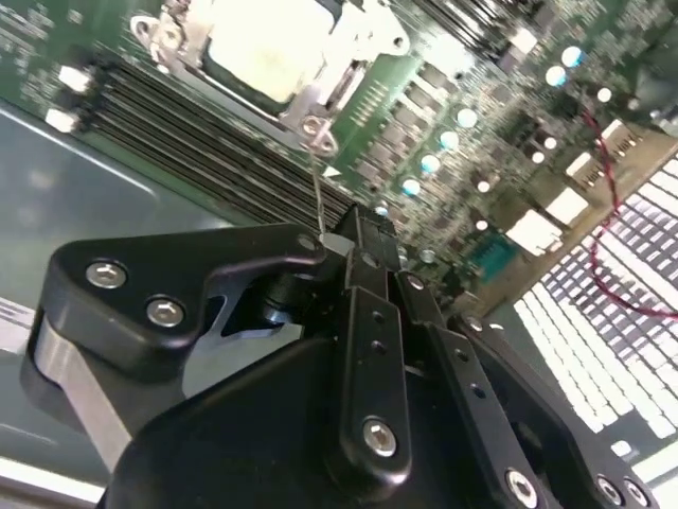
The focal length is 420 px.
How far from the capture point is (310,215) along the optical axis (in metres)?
0.227

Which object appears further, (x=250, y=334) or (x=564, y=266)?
(x=564, y=266)

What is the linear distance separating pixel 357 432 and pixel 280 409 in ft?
0.047

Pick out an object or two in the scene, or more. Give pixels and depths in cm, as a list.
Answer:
- cpu [266,42]: 17.6 cm

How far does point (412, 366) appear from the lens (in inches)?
3.94

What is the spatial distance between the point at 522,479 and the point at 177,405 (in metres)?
0.056

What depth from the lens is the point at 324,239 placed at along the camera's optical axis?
134 mm

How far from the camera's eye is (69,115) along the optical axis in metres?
0.183

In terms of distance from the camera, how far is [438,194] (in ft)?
0.732

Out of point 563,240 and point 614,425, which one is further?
point 563,240

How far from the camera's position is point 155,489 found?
0.050 meters

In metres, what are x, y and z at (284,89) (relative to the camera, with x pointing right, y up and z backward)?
(-0.024, 0.072, -0.187)

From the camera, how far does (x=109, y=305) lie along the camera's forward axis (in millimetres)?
67

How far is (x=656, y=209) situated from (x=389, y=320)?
0.472 feet

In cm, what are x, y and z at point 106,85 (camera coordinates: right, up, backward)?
(-10.4, 7.5, -18.7)

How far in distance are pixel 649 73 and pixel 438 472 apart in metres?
0.209

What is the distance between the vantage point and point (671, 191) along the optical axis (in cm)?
16.9

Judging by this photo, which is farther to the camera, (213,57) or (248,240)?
(213,57)
